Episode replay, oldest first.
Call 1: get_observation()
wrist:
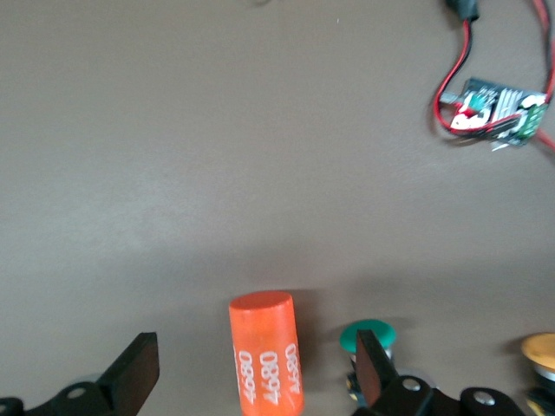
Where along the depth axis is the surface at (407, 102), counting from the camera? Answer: 240 millimeters
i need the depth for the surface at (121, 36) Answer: 275 millimeters
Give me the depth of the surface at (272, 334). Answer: 222 millimeters
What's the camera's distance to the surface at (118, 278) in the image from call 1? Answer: 282 millimeters
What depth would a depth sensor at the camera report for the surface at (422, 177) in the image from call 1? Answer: 240 millimeters
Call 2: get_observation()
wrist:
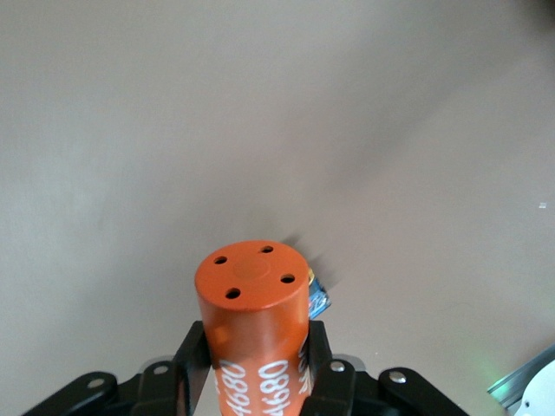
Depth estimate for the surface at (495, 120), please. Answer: 310 millimeters
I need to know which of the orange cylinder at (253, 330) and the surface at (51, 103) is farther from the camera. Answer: the surface at (51, 103)
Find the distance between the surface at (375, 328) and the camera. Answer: 391 millimeters
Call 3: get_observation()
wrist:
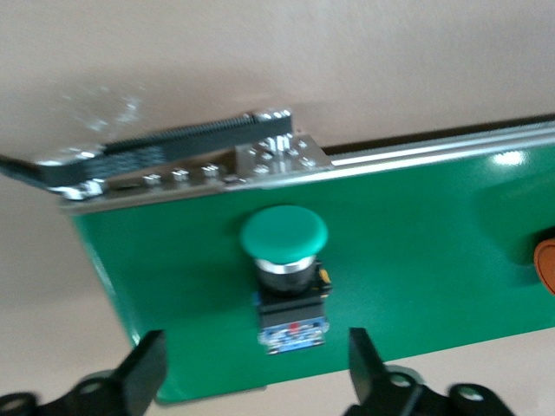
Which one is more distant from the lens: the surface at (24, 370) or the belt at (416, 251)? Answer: the surface at (24, 370)
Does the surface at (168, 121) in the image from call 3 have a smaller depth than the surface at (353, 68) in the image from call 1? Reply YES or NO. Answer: YES
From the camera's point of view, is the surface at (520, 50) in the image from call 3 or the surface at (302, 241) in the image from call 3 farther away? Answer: the surface at (520, 50) in the image from call 3
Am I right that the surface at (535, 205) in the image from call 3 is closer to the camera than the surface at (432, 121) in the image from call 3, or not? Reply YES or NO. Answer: YES
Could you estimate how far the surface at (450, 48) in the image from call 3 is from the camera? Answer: 215 millimeters
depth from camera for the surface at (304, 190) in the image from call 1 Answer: 254 millimeters
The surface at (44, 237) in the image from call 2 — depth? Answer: 298 millimeters
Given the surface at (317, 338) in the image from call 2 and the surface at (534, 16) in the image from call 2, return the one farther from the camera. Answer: the surface at (534, 16) in the image from call 2
